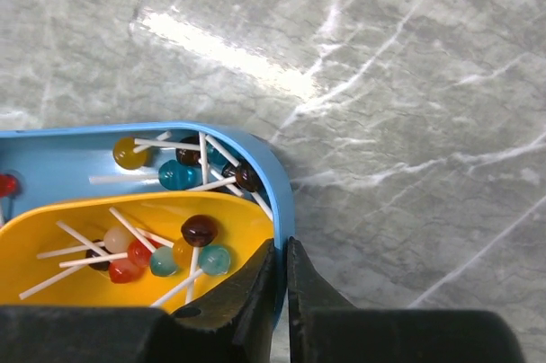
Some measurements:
How far laterally do the gripper fingers have to travel to be aligned with the yellow scoop? (Unit: inches) Number only. Count right as positive.
Answer: -4.2
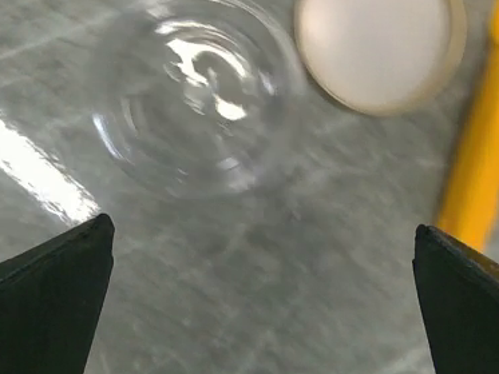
How far laterally do the gripper fingers have to travel to be aligned with the round gold-rimmed lid? (Unit: inches) Number only. Positive means right.
Answer: 2.1
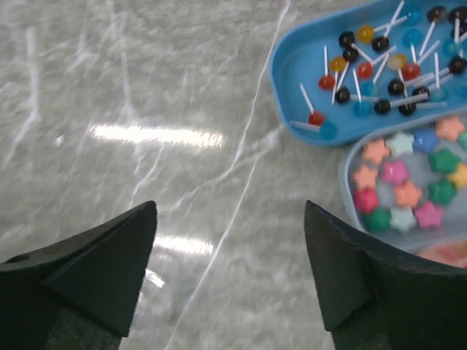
How far laterally do the gripper fingers have to travel to be aligned with the blue tray near (297, 62)? (Unit: inches) Number only. Use signs: + is right.
Answer: 2.3
